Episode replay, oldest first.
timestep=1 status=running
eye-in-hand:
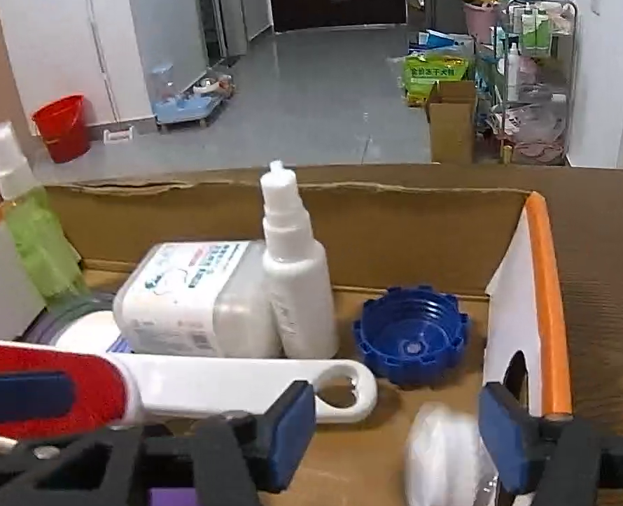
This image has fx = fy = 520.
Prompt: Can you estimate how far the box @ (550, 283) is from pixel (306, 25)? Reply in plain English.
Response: The straight-line distance between pixel (306, 25) and the box @ (550, 283) is 468 cm.

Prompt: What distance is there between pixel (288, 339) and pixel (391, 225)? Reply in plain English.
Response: The direct distance between pixel (288, 339) and pixel (391, 225) works out to 8 cm.

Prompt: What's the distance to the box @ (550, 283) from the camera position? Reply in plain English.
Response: The box @ (550, 283) has a depth from the camera of 18 cm.

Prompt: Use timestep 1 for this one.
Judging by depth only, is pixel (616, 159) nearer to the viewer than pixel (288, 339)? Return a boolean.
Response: false

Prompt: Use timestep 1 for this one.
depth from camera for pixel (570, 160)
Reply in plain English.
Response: Seen from the camera, pixel (570, 160) lies at a depth of 172 cm.

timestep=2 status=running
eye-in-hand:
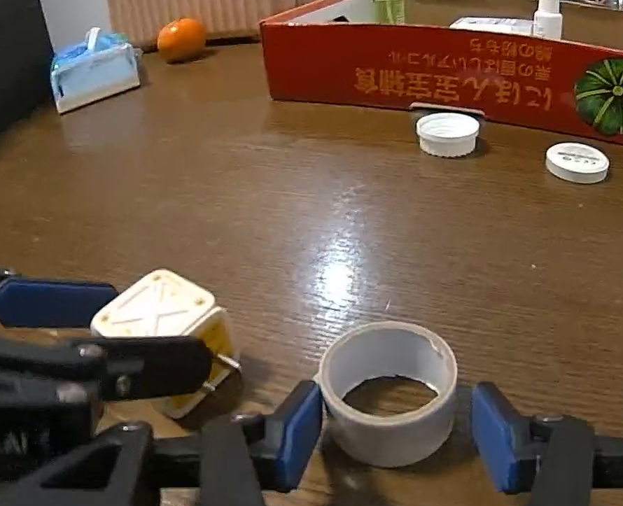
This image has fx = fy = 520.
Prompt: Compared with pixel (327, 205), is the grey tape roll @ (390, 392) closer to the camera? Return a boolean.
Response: true

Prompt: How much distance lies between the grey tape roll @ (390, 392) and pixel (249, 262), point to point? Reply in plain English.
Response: Pixel (249, 262) lies at a distance from the grey tape roll @ (390, 392) of about 11 cm.

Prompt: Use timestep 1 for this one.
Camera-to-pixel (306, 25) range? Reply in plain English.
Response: Judging by eye, pixel (306, 25) is 438 cm from the camera.

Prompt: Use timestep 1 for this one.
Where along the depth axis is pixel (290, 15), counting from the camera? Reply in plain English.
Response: Relative to the camera, pixel (290, 15) sits at a depth of 435 cm.

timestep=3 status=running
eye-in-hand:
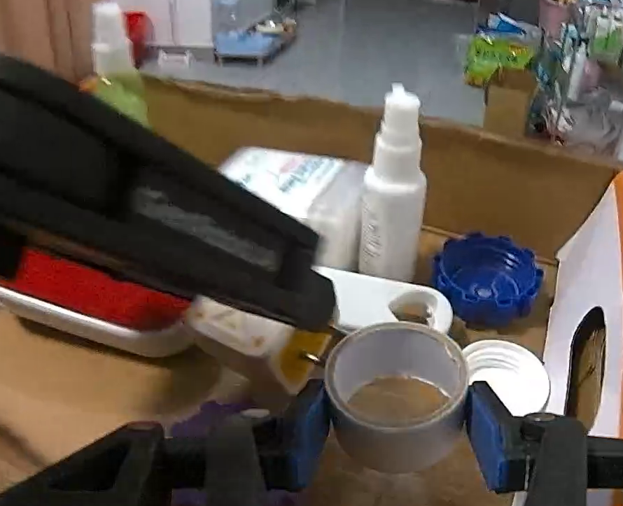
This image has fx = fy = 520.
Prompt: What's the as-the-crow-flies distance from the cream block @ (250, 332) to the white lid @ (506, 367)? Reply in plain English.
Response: The cream block @ (250, 332) and the white lid @ (506, 367) are 10 cm apart.

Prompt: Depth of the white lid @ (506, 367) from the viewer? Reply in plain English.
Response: The photo places the white lid @ (506, 367) at a depth of 20 cm.

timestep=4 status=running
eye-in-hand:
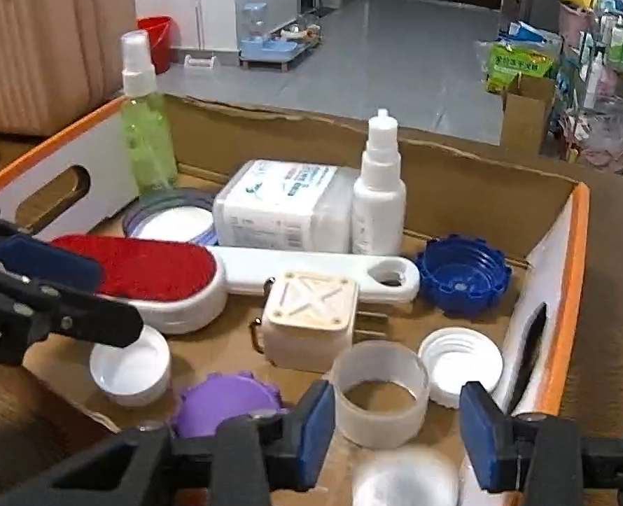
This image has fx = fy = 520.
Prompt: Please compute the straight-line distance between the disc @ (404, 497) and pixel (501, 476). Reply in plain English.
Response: distance from the disc @ (404, 497) to pixel (501, 476) is roughly 11 cm

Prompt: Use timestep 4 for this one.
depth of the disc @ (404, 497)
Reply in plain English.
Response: The estimated depth of the disc @ (404, 497) from the camera is 19 cm.

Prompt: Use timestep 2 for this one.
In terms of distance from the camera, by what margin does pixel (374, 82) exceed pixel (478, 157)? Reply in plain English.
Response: Measured from the camera, pixel (374, 82) sits behind pixel (478, 157) by 7 cm.

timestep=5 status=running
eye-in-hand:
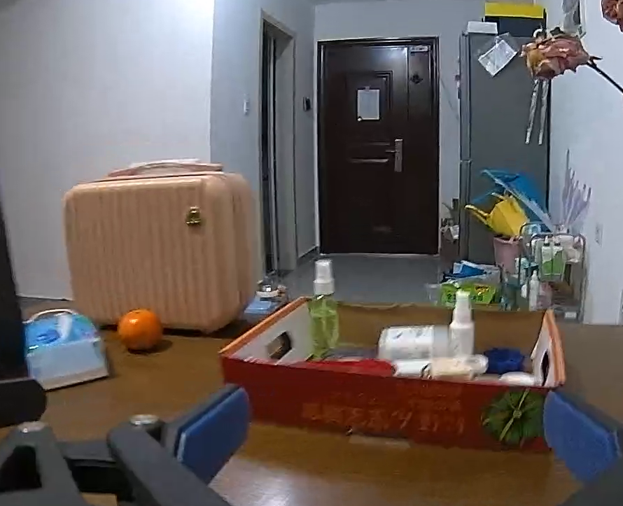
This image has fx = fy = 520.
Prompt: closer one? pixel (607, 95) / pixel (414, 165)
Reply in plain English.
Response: Comparing how far pixel (607, 95) and pixel (414, 165) are from the camera, the nearer is pixel (607, 95).

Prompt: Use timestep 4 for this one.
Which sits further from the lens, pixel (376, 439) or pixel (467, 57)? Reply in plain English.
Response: Between pixel (376, 439) and pixel (467, 57), the one that lies farther from the camera is pixel (467, 57).

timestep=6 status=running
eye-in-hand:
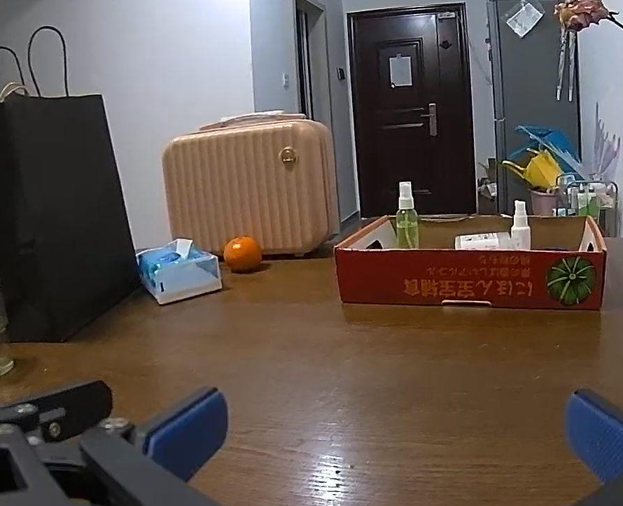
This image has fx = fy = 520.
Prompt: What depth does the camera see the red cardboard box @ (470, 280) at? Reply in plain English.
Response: From where the picture was taken, the red cardboard box @ (470, 280) is about 59 cm away.

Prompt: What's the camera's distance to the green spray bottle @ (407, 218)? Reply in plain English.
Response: The green spray bottle @ (407, 218) is at a depth of 78 cm.

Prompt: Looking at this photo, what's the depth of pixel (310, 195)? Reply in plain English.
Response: From the lens, pixel (310, 195) is about 89 cm away.

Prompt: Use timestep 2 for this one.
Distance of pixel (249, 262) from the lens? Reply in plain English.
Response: Looking through the camera, pixel (249, 262) is about 26 cm away.

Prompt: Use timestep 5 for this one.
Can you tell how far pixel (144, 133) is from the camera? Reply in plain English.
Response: In camera coordinates, pixel (144, 133) has a depth of 311 cm.

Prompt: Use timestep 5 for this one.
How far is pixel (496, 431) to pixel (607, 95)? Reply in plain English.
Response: As the crow flies, pixel (496, 431) to pixel (607, 95) is 179 cm.

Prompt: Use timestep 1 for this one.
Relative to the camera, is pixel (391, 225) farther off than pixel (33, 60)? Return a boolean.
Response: false

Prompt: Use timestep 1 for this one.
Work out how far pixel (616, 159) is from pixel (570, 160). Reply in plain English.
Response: Pixel (616, 159) and pixel (570, 160) sit about 52 cm from each other.

